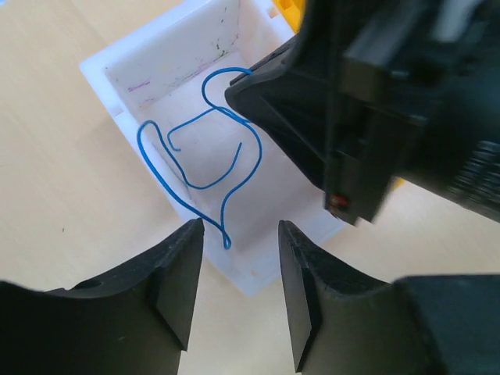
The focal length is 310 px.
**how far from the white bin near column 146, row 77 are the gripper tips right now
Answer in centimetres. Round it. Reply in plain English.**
13 cm, roughly.

